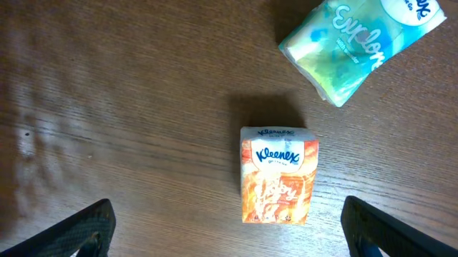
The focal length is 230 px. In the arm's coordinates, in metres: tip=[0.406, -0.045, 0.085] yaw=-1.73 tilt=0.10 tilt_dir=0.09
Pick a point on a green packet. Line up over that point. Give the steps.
Green packet: at (353, 32)
Spot straight below the gripper: (231, 130)
Error right in the image ~ 0.068 m
Error up in the image ~ 0.072 m
Image right, in the arm's axes = (cos(yaw), sin(yaw)) = (cos(-1.73), sin(-1.73)) = (-0.159, -0.987)
Image up, in the arm's axes = (-sin(yaw), cos(yaw)) = (0.987, -0.159)
Move = error right * image right + error up * image up = 0.068 * (-0.159, -0.987) + 0.072 * (0.987, -0.159) = (0.060, -0.079) m
New position = tip + move = (0.406, -0.045) + (0.060, -0.079) = (0.466, -0.124) m
Distance to move = sqrt(0.060**2 + (-0.079)**2) = 0.099 m
Lined up to begin with (within 0.02 m)? 0.099 >= 0.02, so no
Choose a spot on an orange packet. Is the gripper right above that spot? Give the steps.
Orange packet: at (279, 148)
Spot straight below the gripper: (231, 130)
Error right in the image ~ 0.033 m
Error up in the image ~ -0.001 m
Image right, in the arm's axes = (cos(yaw), sin(yaw)) = (cos(-1.73), sin(-1.73)) = (-0.159, -0.987)
Image up, in the arm's axes = (-sin(yaw), cos(yaw)) = (0.987, -0.159)
Move = error right * image right + error up * image up = 0.033 * (-0.159, -0.987) + (-0.001) * (0.987, -0.159) = (-0.006, -0.032) m
New position = tip + move = (0.406, -0.045) + (-0.006, -0.032) = (0.400, -0.077) m
Distance to move = sqrt((-0.006)**2 + (-0.032)**2) = 0.033 m
Lined up (within 0.02 m)? 0.033 >= 0.02, so no
